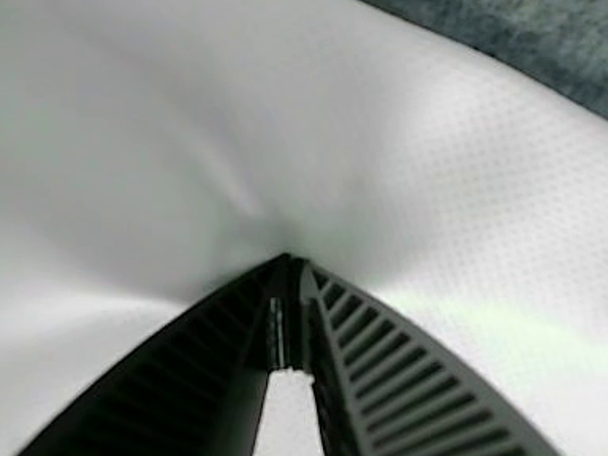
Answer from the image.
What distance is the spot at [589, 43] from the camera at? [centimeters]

11.4 centimetres.

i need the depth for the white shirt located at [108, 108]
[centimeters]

12.2 centimetres.

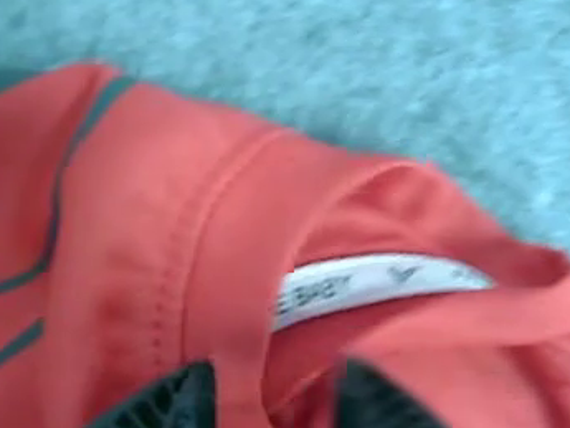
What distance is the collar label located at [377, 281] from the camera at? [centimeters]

13.2 centimetres.

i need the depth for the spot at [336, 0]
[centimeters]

16.7 centimetres.

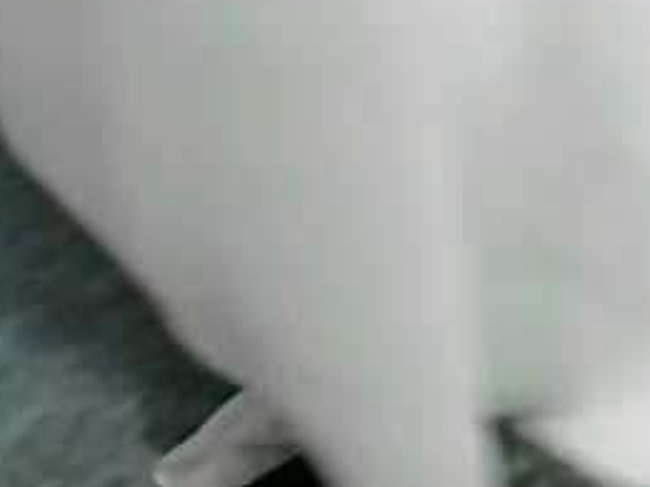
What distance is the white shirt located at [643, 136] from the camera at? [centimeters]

14.0 centimetres.

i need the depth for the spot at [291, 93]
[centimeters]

13.7 centimetres.

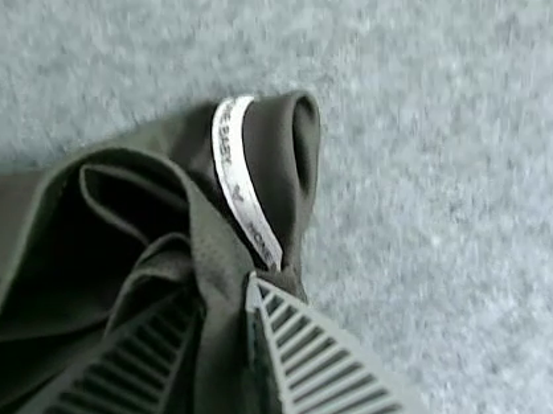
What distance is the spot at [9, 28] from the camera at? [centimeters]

16.3 centimetres.

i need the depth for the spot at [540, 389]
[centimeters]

18.5 centimetres.

